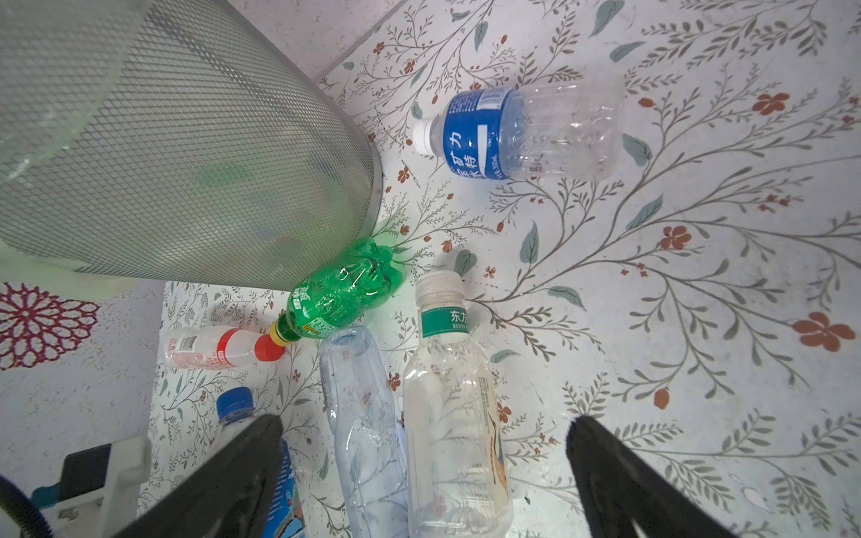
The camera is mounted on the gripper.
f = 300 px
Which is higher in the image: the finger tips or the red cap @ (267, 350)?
In the image, the red cap @ (267, 350) appears higher than the finger tips.
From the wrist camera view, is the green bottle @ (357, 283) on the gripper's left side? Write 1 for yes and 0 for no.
1
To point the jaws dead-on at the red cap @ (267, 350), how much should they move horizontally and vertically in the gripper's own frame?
You'd move 8 inches to the left and 6 inches down.
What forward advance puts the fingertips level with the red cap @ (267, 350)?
Roughly 9 inches.
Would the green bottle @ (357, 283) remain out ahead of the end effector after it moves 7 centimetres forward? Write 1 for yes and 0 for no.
1
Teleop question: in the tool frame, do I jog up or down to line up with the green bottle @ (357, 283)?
Go down.
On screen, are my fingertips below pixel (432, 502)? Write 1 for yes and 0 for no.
0.
